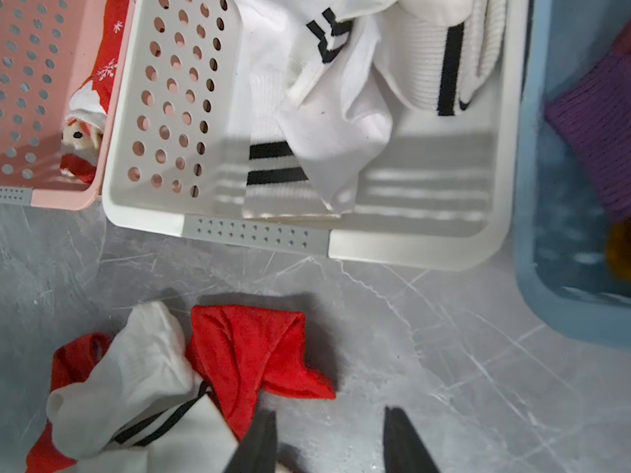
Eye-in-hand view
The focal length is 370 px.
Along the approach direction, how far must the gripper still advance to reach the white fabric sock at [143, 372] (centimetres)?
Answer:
Something like 12 centimetres.
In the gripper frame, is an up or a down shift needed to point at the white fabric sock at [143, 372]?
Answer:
It's down in the gripper's frame.
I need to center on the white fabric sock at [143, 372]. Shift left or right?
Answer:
My answer: left.
